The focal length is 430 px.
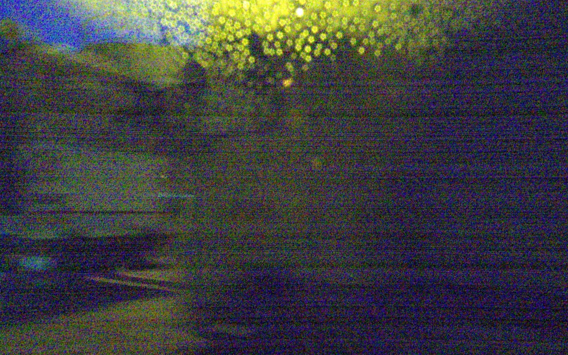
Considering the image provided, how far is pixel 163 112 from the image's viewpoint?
4.49m

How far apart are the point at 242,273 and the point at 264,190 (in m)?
0.80

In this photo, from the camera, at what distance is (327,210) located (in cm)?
359

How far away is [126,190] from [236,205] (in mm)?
4266

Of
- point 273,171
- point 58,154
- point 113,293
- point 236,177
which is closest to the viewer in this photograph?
point 273,171

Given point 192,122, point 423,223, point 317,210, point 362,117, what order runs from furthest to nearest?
1. point 192,122
2. point 317,210
3. point 362,117
4. point 423,223

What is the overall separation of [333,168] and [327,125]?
13.7 inches

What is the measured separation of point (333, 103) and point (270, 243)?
1.33m

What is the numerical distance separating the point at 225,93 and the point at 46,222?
414cm

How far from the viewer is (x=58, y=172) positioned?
22.8ft

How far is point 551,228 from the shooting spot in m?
2.35

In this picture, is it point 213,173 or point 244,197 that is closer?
point 244,197

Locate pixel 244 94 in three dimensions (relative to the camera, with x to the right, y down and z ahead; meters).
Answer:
(-0.36, -0.76, 4.28)

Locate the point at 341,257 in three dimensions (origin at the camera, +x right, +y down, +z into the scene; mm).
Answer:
(465, 627, 3477)

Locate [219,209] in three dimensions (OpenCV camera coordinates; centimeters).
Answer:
(-62, 31, 435)

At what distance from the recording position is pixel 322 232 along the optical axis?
11.7ft

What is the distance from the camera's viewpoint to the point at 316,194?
3615mm

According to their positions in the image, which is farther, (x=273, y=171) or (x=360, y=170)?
(x=273, y=171)

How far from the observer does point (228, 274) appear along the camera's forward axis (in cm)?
419

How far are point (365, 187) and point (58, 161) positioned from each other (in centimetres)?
542

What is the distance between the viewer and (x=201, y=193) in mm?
4535

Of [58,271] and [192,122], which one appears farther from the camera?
[58,271]

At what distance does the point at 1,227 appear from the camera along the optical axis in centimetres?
707
